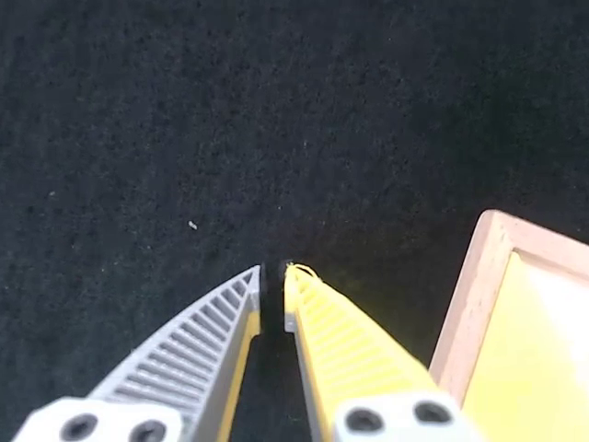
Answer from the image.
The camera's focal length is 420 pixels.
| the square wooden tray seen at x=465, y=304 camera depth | 0.134 meters |
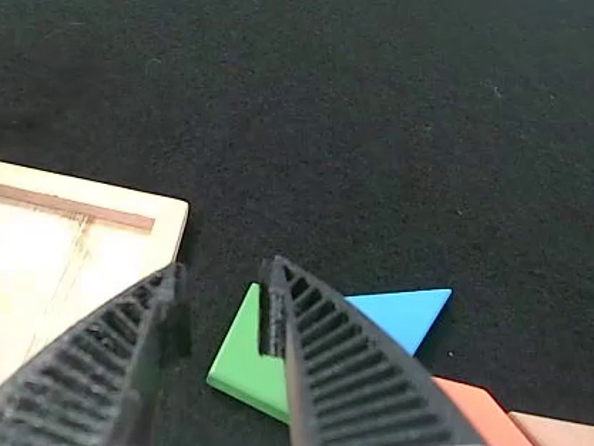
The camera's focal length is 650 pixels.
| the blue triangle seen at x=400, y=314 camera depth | 0.228 meters |
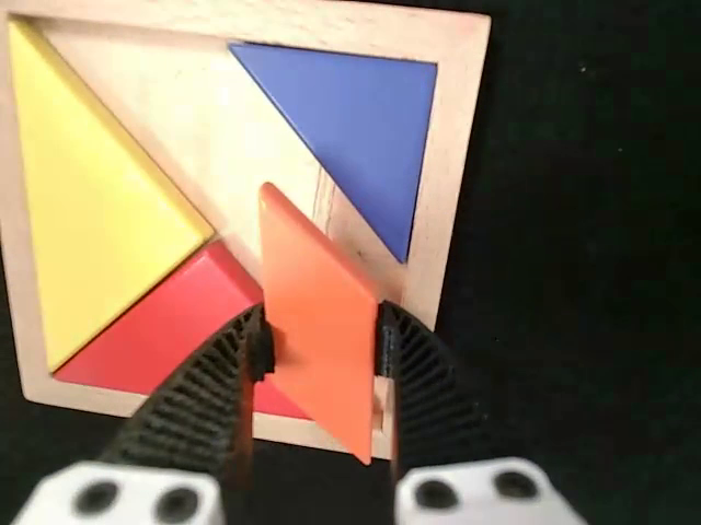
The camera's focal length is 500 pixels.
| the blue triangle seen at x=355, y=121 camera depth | 0.118 meters |
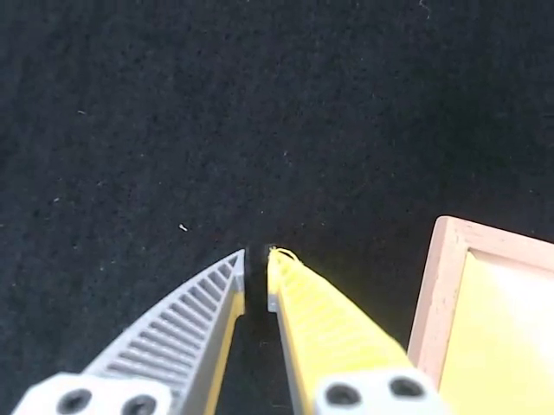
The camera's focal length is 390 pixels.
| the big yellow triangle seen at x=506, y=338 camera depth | 0.141 meters |
